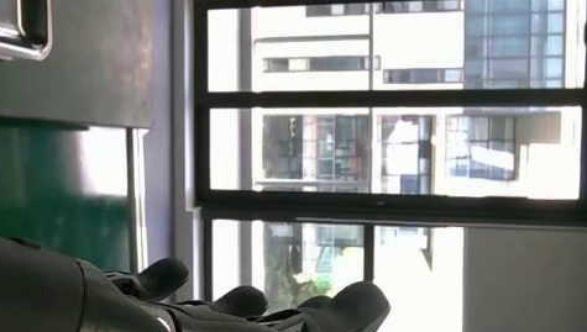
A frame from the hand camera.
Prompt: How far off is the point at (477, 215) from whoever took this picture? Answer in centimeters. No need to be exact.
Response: around 187 centimeters

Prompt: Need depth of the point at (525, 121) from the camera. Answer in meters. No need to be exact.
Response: around 1.85 meters

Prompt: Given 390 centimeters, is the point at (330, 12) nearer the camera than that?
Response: yes

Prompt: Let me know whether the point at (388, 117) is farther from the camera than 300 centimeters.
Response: no

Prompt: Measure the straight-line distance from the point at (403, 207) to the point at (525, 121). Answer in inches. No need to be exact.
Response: around 20 inches

